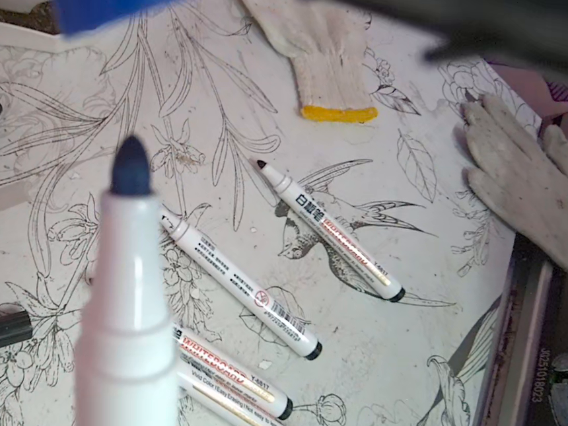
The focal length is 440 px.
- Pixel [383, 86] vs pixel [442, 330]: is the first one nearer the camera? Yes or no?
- No.
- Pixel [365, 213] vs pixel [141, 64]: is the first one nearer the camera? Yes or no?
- No.
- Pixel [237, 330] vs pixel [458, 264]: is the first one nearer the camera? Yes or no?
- Yes.
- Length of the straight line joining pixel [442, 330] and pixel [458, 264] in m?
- Around 0.058 m.
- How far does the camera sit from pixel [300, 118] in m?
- 0.354 m, roughly.
